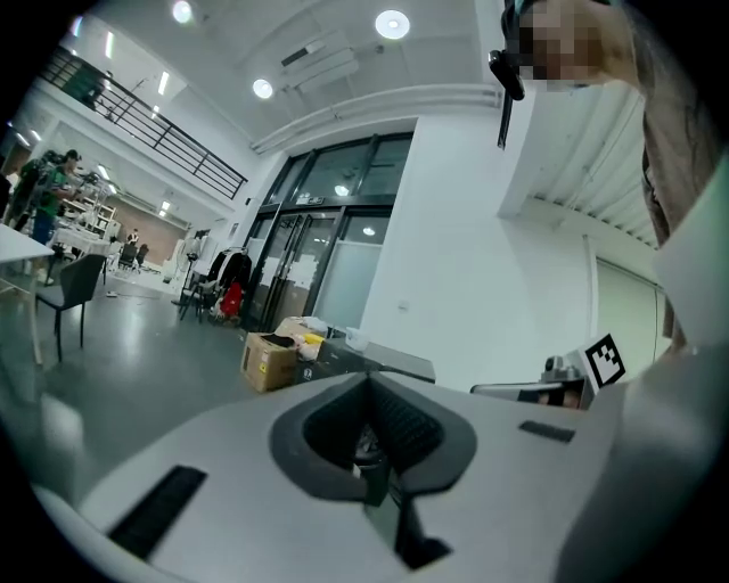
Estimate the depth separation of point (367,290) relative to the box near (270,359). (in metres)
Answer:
Just about 0.79 metres.
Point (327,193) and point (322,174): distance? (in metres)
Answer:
Looks like 0.70 metres.
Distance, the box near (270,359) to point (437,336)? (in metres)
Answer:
It's about 1.53 metres.
